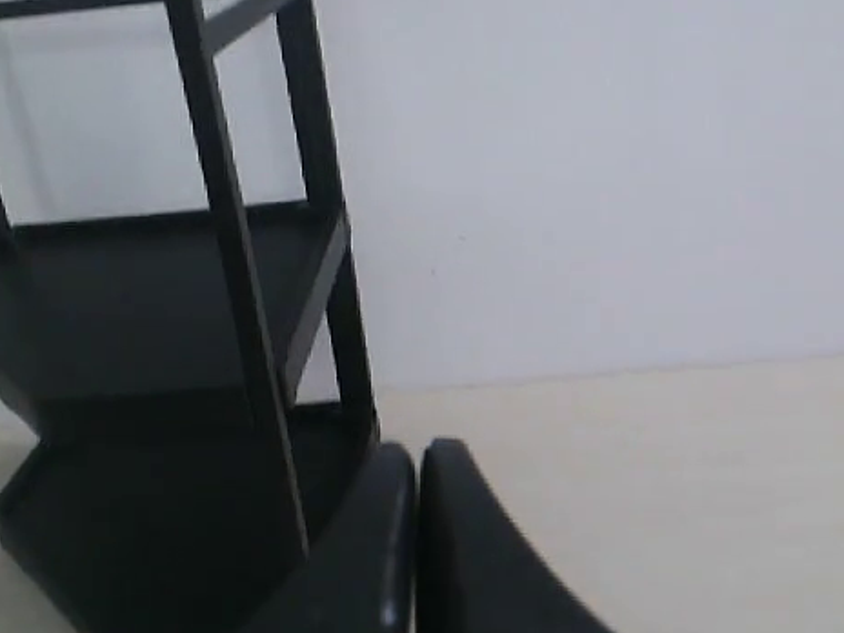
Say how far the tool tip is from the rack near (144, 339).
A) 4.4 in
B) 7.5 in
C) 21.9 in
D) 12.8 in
D
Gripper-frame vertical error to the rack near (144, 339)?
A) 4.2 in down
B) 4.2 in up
A
